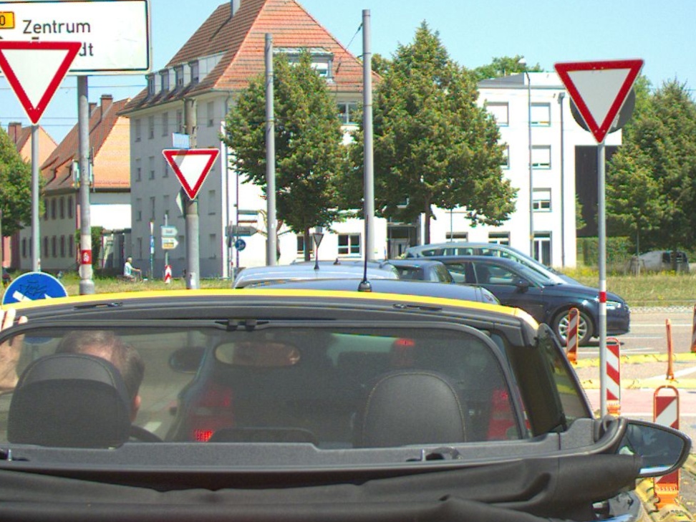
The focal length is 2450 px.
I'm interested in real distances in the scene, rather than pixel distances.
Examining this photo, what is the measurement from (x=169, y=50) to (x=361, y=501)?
22.2 metres

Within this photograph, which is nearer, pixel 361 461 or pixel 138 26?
pixel 361 461

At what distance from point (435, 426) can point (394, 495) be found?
77cm

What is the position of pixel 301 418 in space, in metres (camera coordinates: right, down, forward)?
(-0.09, 0.29, 4.61)

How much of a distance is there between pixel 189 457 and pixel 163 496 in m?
0.84

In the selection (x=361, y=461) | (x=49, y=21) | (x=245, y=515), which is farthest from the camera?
(x=49, y=21)

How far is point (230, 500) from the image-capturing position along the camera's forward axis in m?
3.76

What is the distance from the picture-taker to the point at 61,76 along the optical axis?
21.4m

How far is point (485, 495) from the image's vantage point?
379 centimetres

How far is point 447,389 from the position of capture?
15.2ft

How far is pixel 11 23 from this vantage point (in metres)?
25.5

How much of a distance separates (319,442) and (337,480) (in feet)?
0.26

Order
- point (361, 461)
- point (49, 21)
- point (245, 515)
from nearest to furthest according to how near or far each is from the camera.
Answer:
point (245, 515) → point (361, 461) → point (49, 21)

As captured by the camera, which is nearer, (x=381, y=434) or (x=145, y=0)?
(x=381, y=434)

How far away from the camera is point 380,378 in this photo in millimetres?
4636

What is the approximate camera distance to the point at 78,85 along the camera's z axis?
21.4 m

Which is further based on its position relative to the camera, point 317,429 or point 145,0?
point 145,0

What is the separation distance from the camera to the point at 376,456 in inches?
182

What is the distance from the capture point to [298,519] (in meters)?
3.69

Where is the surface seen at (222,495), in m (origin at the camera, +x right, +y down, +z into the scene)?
(-0.19, 0.36, 3.79)

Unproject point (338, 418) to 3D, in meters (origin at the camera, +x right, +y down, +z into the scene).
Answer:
(-0.02, 0.29, 4.61)

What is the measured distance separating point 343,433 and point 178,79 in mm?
21232

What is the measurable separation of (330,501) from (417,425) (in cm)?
84
